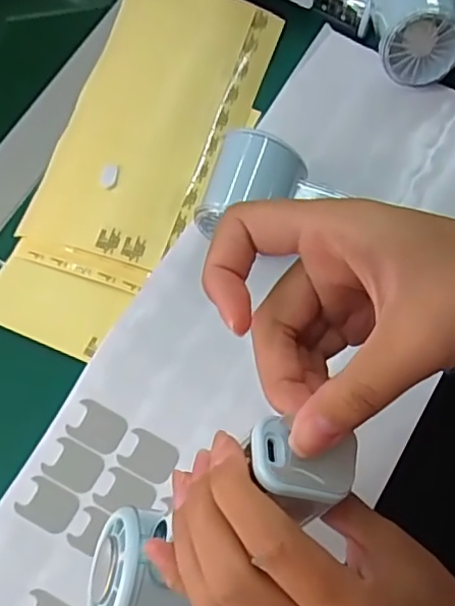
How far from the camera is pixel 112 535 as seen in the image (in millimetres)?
275

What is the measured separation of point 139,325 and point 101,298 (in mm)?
41

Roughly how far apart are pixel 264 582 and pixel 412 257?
11.8 cm

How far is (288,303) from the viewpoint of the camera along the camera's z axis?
8.54 inches

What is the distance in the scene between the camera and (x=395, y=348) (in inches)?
7.08

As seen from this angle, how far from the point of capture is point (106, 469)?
0.357m

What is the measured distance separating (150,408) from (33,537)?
100mm

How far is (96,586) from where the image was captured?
0.269m

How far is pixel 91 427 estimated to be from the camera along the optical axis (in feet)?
1.202

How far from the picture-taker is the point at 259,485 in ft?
0.615

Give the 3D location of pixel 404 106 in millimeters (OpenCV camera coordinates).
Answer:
(133, -141, 429)

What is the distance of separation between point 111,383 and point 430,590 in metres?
0.233

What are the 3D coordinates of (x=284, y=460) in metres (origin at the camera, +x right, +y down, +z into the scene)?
(0.020, 0.056, 0.193)

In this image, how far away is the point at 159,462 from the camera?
35.2cm

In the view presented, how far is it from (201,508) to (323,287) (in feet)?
0.297

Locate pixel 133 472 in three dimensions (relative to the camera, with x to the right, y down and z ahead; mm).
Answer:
(-54, 106, 353)

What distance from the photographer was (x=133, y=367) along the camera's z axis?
0.370 m

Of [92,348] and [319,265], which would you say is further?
[92,348]

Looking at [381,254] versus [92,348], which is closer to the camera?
[381,254]
